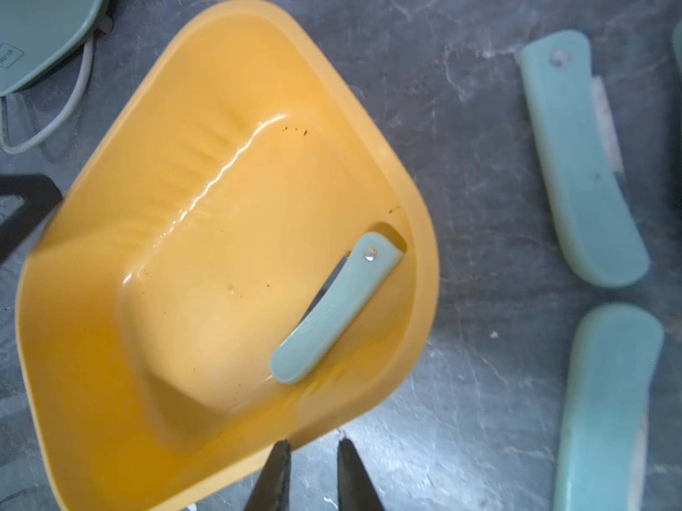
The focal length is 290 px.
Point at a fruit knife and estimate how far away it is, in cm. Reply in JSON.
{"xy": [334, 309], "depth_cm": 15.6}
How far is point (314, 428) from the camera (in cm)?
9.6
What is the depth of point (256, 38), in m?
0.137
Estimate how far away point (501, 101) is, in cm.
13.6
